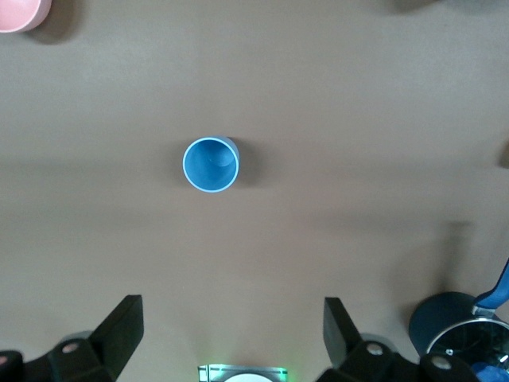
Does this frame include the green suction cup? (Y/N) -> N
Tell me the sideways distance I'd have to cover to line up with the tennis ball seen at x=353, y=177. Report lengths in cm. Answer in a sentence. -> I can't spot any tennis ball.
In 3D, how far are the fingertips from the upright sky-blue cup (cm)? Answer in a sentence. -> Right now, the upright sky-blue cup is 38.2 centimeters from the gripper tips.
